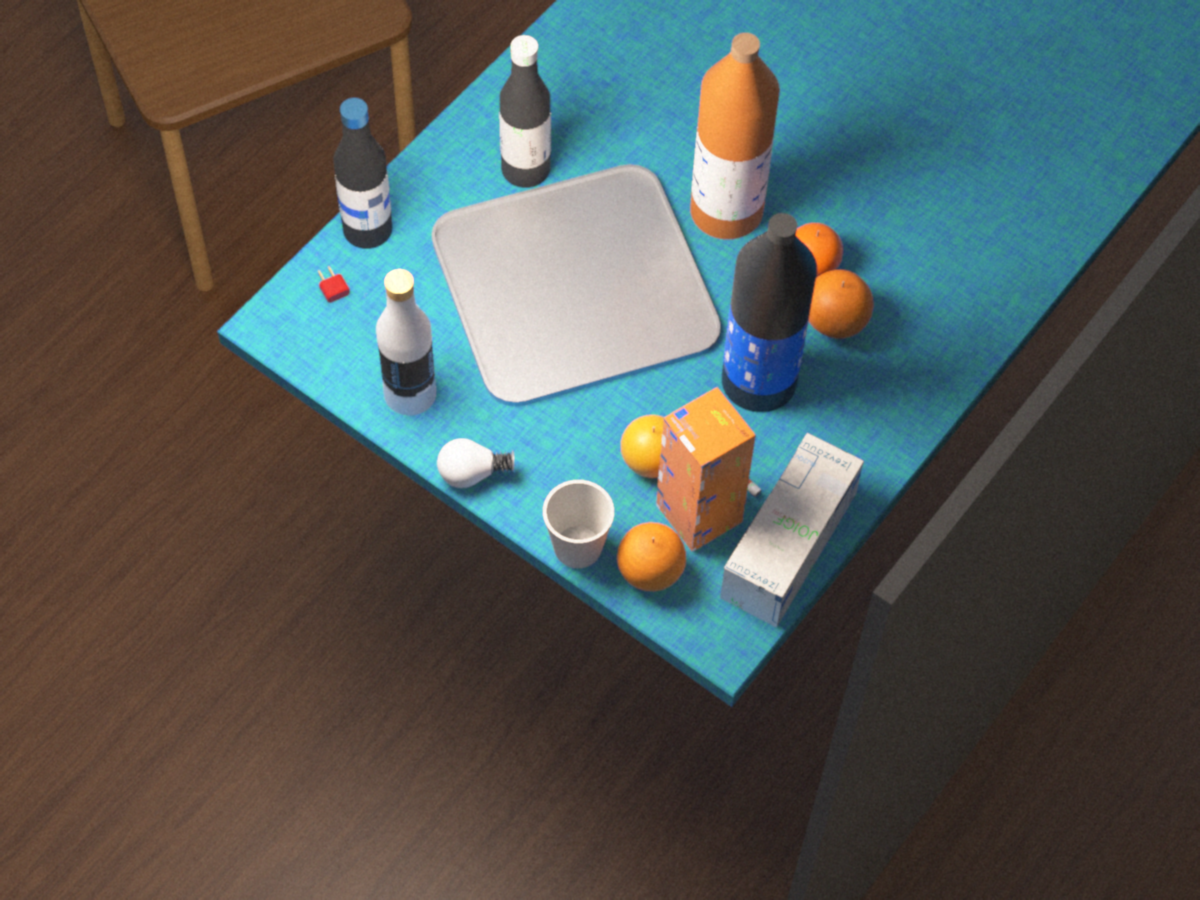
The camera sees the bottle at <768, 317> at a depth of 2.5 meters.
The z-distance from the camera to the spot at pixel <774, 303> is 2.5 meters.
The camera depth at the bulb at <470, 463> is 2.6 meters.
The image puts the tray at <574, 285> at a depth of 2.7 meters.
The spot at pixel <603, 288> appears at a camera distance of 2.7 meters.
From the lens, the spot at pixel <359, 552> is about 3.6 meters away.
